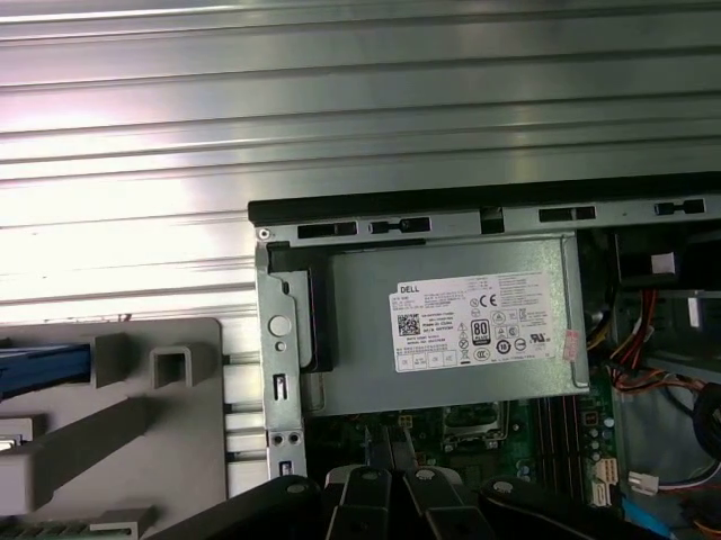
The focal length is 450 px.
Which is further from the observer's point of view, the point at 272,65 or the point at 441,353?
the point at 272,65

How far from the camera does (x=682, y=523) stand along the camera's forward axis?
361 millimetres

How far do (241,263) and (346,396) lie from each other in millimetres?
197

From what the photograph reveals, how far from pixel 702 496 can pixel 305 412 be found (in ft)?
1.184

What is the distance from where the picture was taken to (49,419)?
13.89 inches

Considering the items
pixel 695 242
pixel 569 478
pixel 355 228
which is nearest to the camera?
pixel 355 228

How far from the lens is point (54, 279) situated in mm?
366

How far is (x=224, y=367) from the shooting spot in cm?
36.5

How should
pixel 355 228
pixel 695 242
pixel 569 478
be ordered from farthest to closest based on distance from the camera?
pixel 569 478
pixel 695 242
pixel 355 228

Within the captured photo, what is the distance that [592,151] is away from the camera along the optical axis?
38.3 centimetres

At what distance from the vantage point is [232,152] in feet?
1.229

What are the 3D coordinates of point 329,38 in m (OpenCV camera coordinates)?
(-0.027, -0.204, 0.381)

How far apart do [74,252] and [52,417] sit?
0.135 m

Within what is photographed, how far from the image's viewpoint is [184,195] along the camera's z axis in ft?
1.220

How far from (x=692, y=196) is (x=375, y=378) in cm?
17.4

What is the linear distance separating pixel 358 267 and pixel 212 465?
24.3cm

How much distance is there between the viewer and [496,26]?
0.386m

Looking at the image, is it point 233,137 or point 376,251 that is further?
point 233,137

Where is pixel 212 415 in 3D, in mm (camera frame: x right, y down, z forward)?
(-120, 113, 358)

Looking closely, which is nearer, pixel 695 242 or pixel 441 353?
pixel 441 353

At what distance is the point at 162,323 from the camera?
0.362 m

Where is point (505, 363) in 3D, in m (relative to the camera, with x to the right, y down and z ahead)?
(0.069, 0.042, 0.213)

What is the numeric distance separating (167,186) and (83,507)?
26.8 cm
